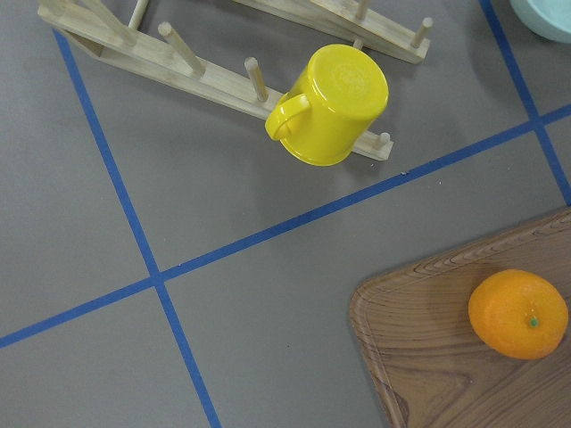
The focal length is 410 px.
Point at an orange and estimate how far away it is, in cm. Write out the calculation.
Pixel: (517, 314)
Edges: (498, 352), (537, 275)
Size in pixels = sqrt((537 - 498)^2 + (352 - 275)^2) = 86 px
Real size ≈ 7.2 cm
Depth = focal length * real size / size in pixels = 410 * 7.2 / 86 = 34.3 cm
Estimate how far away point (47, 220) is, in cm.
41.6
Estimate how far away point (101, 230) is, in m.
0.414
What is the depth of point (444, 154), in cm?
40.0
